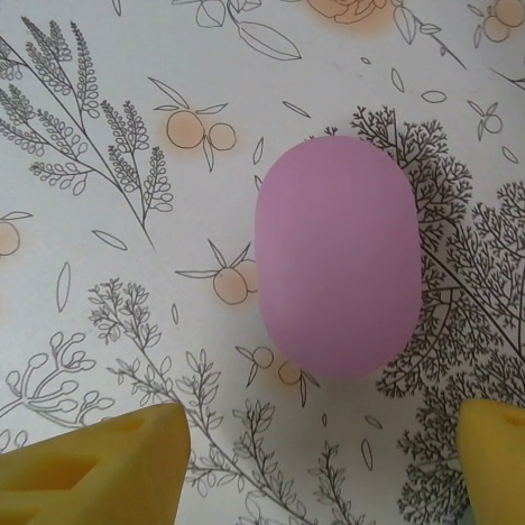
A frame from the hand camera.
Q1. Wider than 2 centimetres? I mean the pink pebble-shaped plastic charging case. Answer in JSON.
A1. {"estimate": true}

Q2. What's the span of the pink pebble-shaped plastic charging case along its longest direction? Measure in centimetres. Answer in JSON.
A2. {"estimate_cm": 5.9}

Q3. How far off is the pink pebble-shaped plastic charging case from whoever took this picture? Measure in centimetres. Answer in JSON.
A3. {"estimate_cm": 10.6}

